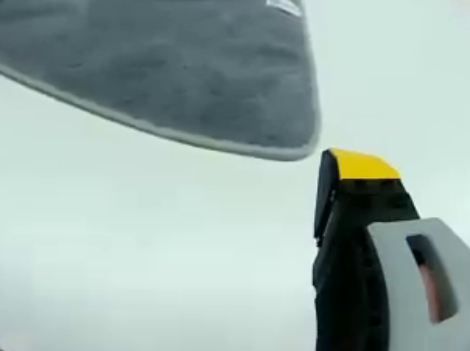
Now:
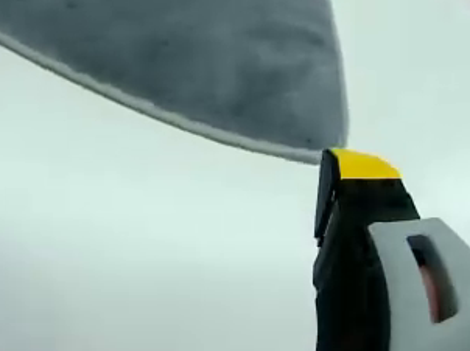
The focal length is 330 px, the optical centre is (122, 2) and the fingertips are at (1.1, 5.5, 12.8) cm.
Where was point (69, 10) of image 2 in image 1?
[63, 44]
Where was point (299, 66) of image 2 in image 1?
[271, 78]
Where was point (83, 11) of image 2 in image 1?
[75, 45]
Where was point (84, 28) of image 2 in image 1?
[76, 58]
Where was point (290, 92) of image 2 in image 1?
[260, 100]
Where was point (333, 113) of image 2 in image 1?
[304, 116]
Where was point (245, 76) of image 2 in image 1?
[216, 90]
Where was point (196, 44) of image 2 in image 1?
[173, 66]
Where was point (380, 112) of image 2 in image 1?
[360, 114]
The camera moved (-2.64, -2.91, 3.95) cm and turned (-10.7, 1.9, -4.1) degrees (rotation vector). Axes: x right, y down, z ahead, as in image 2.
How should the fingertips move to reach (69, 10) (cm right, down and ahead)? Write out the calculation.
In image 1: (63, 44)
Lens distortion: small
With the camera's turn undone = (63, 44) rotated by (10.7, -1.9, 4.1) degrees = (51, -22)
Shift in y = -22 − 10 = -32 px
Pixels from centre = -22 − 2 = -24 px
Depth = (focal length × move down − pixels from centre × move ahead) ÷ shift = (330 × (-2.91) − (-24) × 3.95) ÷ (-32) = (-960.3 − (-94.8)) ÷ (-32) = -865.5 ÷ (-32) = 27.0 cm
Right of the camera = (x − centre x) × depth ÷ focal length = (69 − 122) × 27.0 ÷ 330 = -4.3 cm
Down from the camera = (y − centre y) × depth ÷ focal length = (10 − 2) × 27.0 ÷ 330 = 0.7 cm
From the fingertips = (right, down, depth) − fingertips = (-4.3, 0.7, 27.0) − (1.1, 5.5, 12.8) = (-5.4, -4.8, 14.2) cm
Between the fingers? no
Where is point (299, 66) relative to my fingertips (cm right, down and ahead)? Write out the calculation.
In image 1: (271, 78)
Lens distortion: too large to triangulate
Depth ≈ 25.2 cm
Right of the camera ≈ 15.3 cm
Down from the camera ≈ 5.5 cm
From the fingertips = (right, down, depth) − fingertips = (15.3, 5.5, 25.2) − (1.1, 5.5, 12.8) = (14.2, 0.0, 12.4) cm
Between the fingers? no
